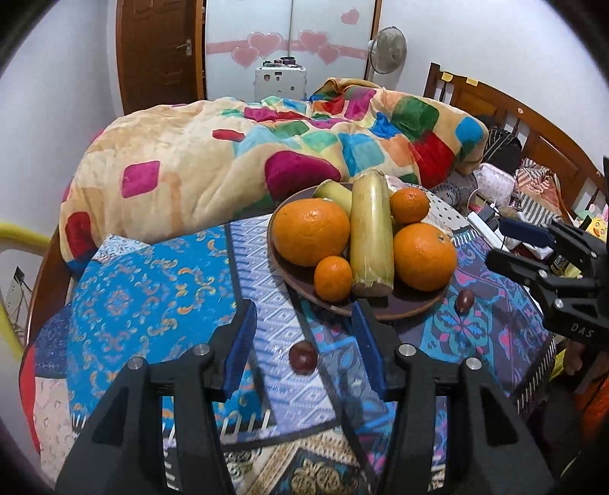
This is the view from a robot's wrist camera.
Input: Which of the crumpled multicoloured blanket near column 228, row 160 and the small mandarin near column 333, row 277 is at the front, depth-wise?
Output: The small mandarin is nearer the lens.
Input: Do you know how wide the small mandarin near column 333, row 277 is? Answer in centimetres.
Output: 2.8 cm
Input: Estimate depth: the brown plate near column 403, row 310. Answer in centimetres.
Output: Roughly 16.7 cm from the viewpoint.
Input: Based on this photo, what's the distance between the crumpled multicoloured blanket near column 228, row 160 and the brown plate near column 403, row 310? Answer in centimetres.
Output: Around 41.9 cm.
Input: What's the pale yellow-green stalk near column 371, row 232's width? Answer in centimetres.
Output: 3.5 cm, roughly.
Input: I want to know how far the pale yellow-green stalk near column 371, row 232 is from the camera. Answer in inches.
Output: I'd say 7.0 in.
